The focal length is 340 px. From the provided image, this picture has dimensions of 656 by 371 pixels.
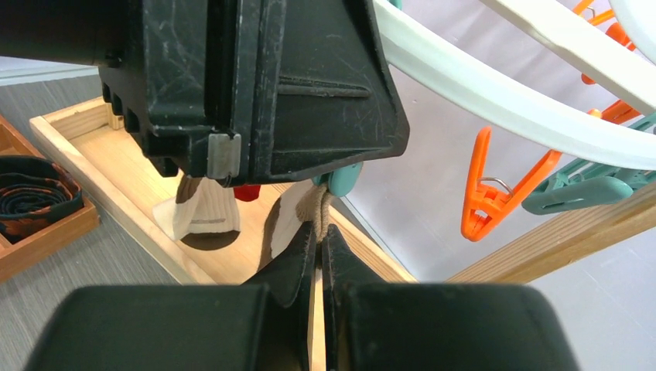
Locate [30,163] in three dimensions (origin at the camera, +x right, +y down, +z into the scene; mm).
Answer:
(-343, -31, 387)

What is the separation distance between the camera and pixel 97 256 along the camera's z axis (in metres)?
0.43

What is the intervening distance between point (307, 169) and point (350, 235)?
461 millimetres

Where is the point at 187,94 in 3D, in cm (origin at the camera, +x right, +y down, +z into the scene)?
(-2.5, -1.7, 6.1)

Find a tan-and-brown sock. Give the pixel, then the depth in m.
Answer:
(312,210), 0.137 m

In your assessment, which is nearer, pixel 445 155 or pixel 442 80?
pixel 442 80

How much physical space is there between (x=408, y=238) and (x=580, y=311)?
0.26 meters

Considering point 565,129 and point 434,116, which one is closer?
point 565,129

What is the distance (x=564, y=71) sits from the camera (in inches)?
14.85

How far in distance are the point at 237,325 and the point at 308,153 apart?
0.07 meters

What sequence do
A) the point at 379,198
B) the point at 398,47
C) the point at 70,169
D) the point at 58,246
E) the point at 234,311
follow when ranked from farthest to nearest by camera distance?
the point at 379,198 > the point at 70,169 > the point at 58,246 > the point at 398,47 > the point at 234,311

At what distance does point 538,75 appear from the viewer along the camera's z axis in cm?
39.3

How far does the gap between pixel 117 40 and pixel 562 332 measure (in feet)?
0.27

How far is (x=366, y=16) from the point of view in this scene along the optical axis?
95mm

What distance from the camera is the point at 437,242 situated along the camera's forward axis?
56.7 centimetres

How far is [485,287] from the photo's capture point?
0.03 metres

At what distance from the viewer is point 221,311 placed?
0.107ft

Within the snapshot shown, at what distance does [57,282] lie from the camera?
1.300 ft
